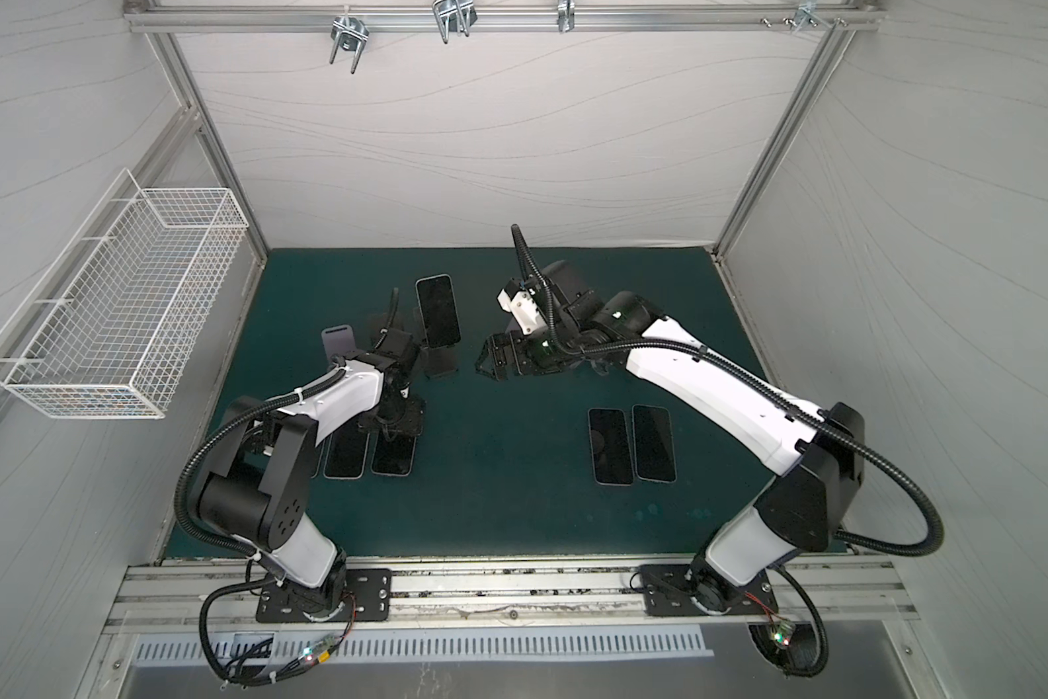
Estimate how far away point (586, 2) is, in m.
0.81
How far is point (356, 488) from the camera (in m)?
0.87
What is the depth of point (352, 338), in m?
0.95
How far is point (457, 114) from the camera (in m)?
0.97
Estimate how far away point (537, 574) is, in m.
0.78
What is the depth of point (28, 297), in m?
0.57
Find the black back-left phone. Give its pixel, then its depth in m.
(437, 297), 0.950 m
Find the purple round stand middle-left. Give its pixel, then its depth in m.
(338, 340), 0.947 m
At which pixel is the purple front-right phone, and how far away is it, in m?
(609, 429), 0.922 m
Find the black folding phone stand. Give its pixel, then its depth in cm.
(384, 323), 95.7 cm
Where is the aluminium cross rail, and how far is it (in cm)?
(161, 18), 81.0 cm
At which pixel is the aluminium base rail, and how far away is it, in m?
(151, 598), 0.759 m
